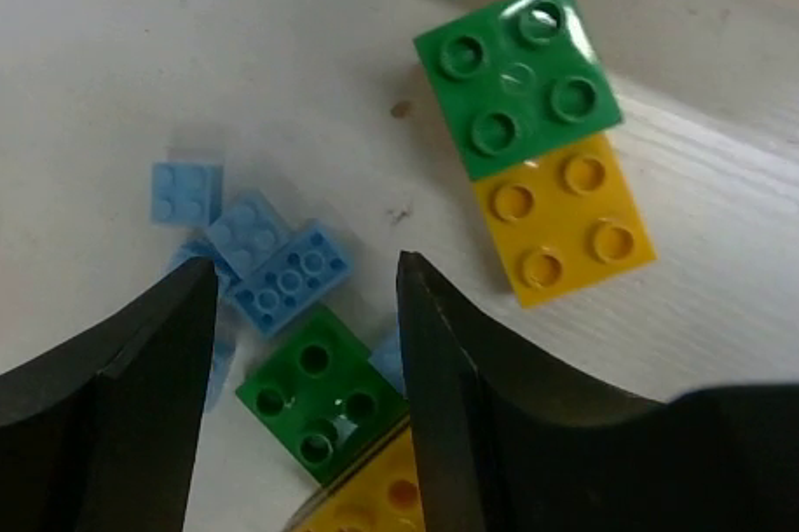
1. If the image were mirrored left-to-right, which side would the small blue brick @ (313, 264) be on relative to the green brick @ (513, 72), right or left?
Right.
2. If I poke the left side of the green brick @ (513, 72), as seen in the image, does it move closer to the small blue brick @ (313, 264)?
No.
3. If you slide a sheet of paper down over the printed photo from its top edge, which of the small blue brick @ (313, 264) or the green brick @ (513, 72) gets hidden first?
The green brick.
